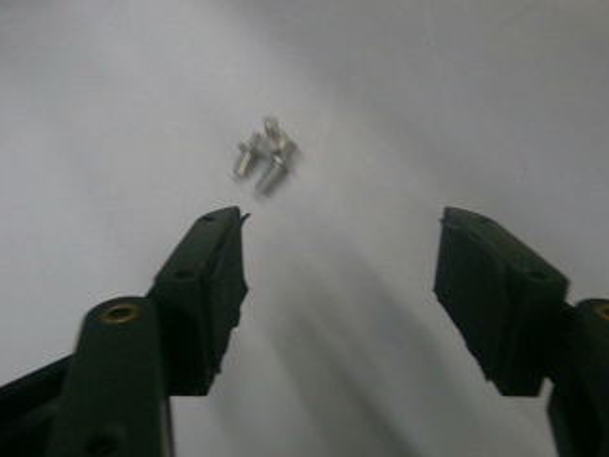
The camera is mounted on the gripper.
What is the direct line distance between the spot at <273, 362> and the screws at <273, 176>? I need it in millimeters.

64

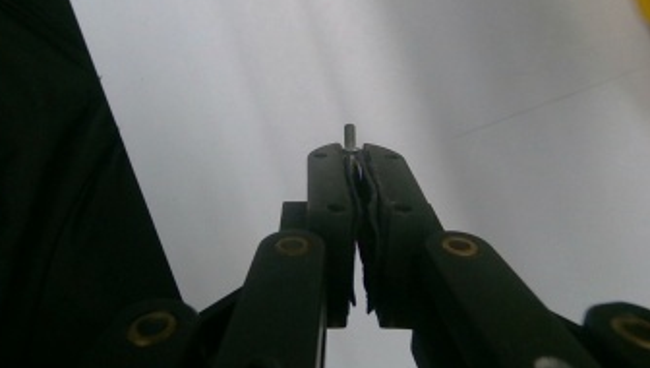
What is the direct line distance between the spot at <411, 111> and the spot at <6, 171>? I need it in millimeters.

325

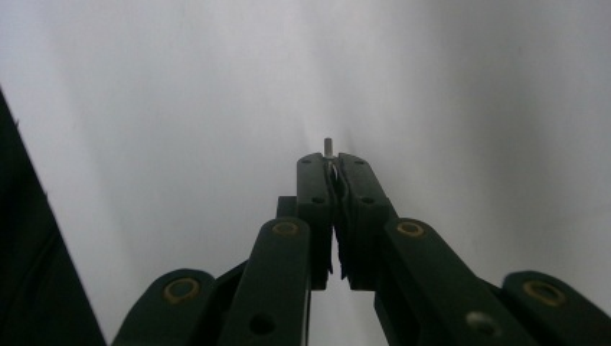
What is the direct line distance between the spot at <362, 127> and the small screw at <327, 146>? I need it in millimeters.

17

